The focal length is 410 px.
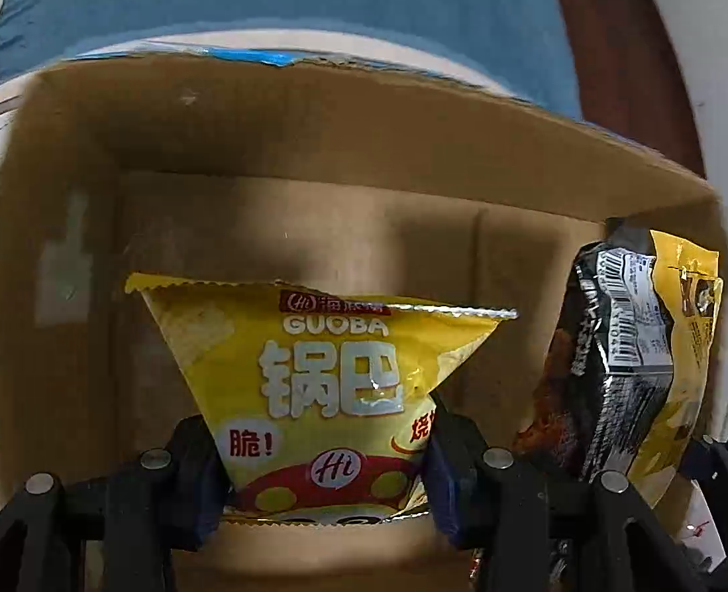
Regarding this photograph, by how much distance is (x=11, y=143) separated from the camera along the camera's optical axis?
0.08 metres

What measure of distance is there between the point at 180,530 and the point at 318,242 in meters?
0.16

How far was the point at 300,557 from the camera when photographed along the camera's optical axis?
0.673ft

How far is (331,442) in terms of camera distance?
8.3 centimetres

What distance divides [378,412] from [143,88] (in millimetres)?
119

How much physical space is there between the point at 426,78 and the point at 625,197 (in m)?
0.16

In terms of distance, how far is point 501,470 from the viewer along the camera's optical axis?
0.245 feet

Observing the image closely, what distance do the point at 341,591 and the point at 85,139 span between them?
0.27m

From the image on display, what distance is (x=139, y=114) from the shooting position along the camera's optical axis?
0.12 meters

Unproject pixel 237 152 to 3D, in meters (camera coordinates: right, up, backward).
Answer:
(-0.054, 0.062, -0.163)

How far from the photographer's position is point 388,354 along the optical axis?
8.8cm

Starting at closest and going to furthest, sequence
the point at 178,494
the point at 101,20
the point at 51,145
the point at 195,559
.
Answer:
the point at 178,494 → the point at 51,145 → the point at 195,559 → the point at 101,20

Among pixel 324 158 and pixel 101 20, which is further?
pixel 101 20

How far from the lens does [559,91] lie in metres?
0.63

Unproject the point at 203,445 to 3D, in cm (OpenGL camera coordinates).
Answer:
(-3.4, -3.3, -8.0)

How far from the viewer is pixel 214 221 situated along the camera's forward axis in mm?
194

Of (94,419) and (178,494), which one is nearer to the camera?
(178,494)

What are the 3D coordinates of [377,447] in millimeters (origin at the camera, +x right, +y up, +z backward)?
(4, -33, -86)

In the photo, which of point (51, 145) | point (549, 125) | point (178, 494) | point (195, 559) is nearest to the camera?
point (178, 494)

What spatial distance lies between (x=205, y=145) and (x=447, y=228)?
137 mm

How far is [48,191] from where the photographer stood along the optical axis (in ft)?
0.35

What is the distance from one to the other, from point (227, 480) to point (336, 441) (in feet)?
0.09

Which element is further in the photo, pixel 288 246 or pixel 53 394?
pixel 288 246
